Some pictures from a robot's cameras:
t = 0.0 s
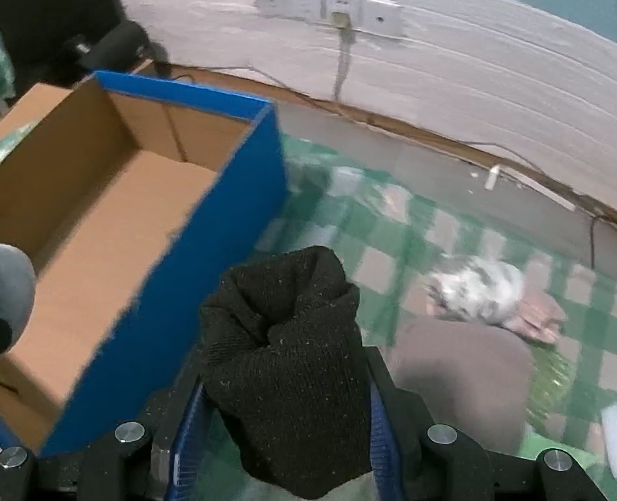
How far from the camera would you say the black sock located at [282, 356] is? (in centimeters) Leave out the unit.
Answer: 9.6
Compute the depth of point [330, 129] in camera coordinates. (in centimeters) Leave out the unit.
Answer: 95.9
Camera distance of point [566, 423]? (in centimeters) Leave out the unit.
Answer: 27.0
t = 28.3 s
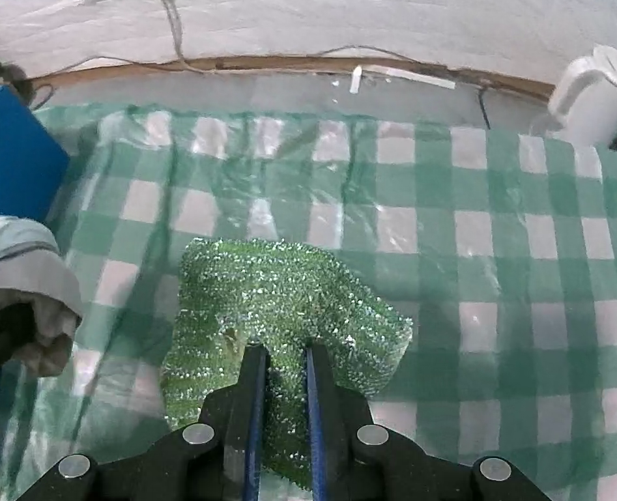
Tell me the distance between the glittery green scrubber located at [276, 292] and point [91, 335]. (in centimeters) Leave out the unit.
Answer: 19.0
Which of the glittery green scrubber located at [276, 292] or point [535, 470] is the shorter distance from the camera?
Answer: glittery green scrubber located at [276, 292]
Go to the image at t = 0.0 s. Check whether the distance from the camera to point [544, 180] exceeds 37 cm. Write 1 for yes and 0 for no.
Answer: 1
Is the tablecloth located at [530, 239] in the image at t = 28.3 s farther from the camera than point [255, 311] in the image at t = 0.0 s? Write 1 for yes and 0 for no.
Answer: 1
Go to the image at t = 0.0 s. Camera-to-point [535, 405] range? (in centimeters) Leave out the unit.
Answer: 27.0
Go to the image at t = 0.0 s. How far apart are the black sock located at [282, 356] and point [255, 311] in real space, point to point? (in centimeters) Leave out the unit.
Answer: 2.2
